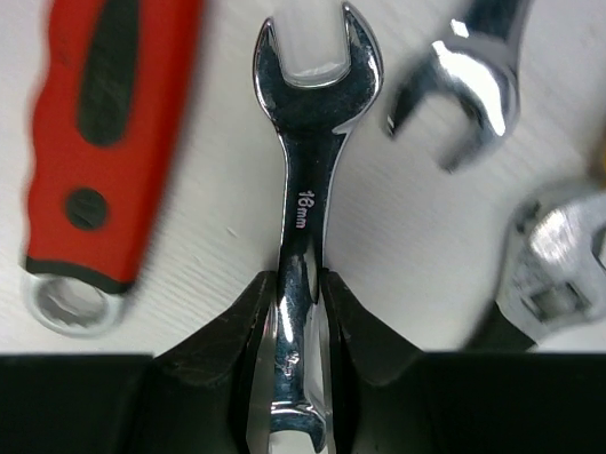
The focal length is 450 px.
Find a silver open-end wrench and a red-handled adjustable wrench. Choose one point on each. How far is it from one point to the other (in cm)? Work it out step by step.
Silver open-end wrench: at (309, 141), depth: about 12.1 cm
Red-handled adjustable wrench: at (106, 94), depth: about 10.3 cm
Difference in the image plane: about 4.8 cm
Depth difference = 12.1 - 10.3 = 1.8 cm
Total distance = sqrt(difference in the image plane^2 + depth difference^2) = sqrt(4.8^2 + 1.8^2) = 5.1 cm
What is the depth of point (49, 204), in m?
0.119
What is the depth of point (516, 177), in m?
0.130
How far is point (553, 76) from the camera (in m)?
0.116
